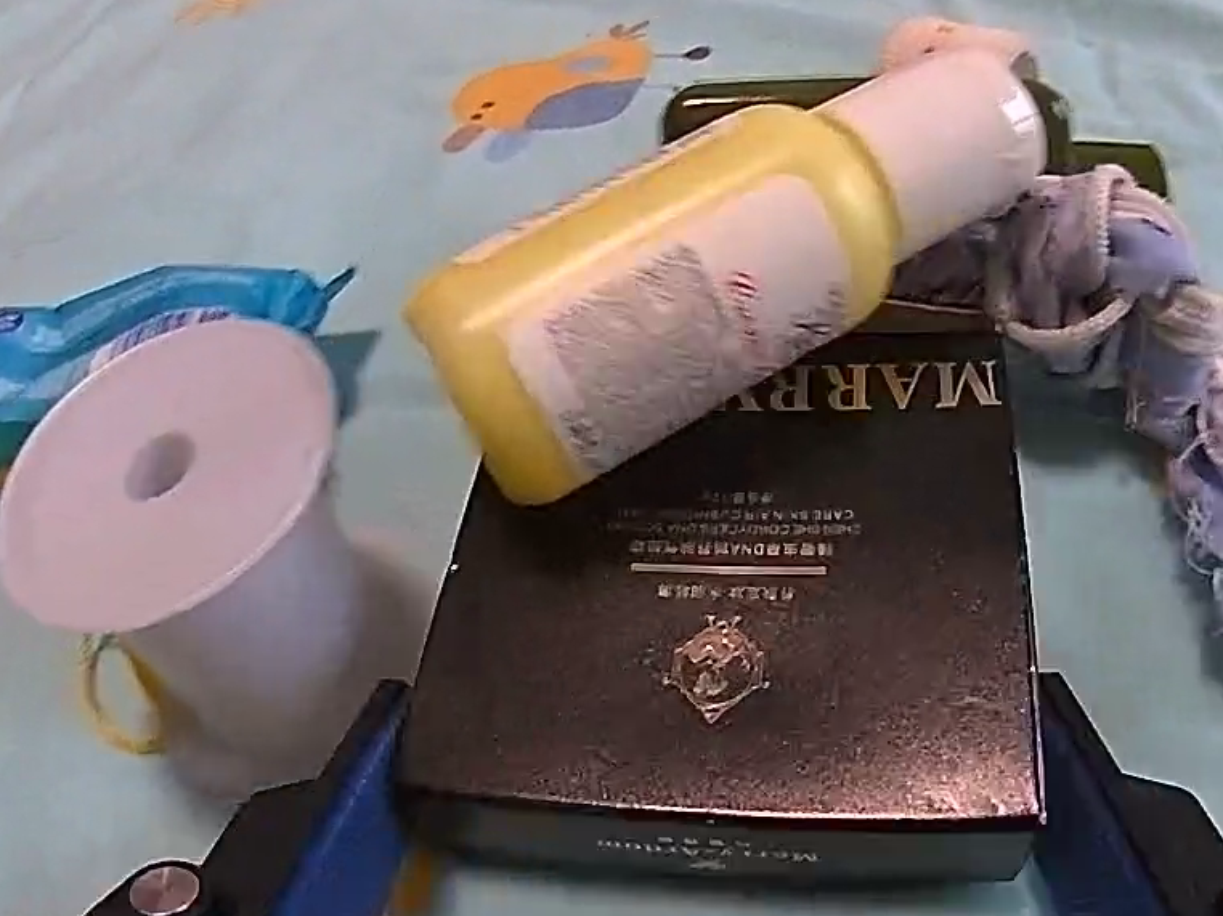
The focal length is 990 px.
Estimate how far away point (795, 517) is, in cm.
11.7
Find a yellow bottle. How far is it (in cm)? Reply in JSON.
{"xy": [698, 294], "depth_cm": 10.6}
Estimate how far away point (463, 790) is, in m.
0.10
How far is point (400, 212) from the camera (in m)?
0.20
